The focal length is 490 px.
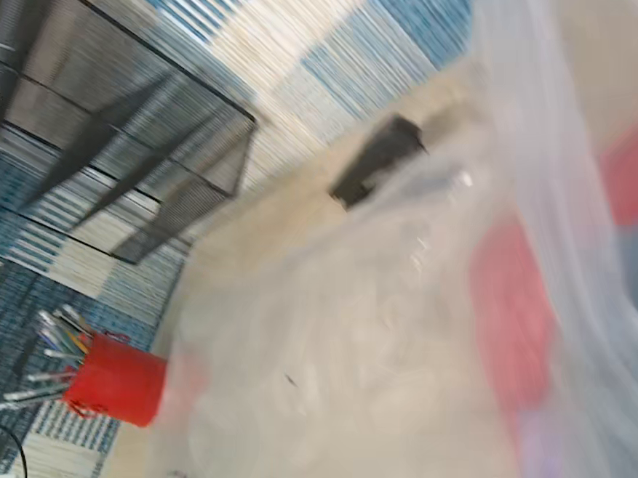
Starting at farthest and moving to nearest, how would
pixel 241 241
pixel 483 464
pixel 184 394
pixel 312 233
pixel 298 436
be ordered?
pixel 241 241 > pixel 184 394 > pixel 312 233 > pixel 298 436 > pixel 483 464

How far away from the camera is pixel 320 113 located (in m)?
0.66

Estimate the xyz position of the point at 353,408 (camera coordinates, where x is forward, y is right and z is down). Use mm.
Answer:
(386, 30, 125)

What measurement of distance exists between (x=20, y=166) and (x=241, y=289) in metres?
0.47

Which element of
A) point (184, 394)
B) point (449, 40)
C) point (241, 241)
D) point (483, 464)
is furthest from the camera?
point (241, 241)

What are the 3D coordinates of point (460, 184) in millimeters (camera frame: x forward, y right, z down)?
(410, 123, -44)

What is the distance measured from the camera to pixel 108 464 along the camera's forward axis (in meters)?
0.76

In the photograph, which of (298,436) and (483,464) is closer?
(483,464)

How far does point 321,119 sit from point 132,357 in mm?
401

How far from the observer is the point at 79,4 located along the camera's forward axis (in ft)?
1.91

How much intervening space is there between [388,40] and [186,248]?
0.60m

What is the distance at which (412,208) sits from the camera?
450 mm

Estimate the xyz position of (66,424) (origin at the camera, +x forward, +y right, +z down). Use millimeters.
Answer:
(826, -396, 276)

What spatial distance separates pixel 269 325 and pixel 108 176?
1.392 feet

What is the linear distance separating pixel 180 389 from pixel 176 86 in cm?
37.1

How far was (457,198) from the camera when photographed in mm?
405

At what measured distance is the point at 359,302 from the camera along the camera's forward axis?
0.45 m

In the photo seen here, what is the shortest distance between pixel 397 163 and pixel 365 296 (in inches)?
4.59

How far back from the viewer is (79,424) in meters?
0.84

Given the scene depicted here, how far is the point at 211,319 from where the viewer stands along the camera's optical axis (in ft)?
2.34

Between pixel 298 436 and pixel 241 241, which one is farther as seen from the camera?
pixel 241 241

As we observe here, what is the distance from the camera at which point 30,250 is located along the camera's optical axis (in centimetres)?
86.5

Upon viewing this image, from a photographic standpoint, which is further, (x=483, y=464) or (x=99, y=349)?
(x=99, y=349)
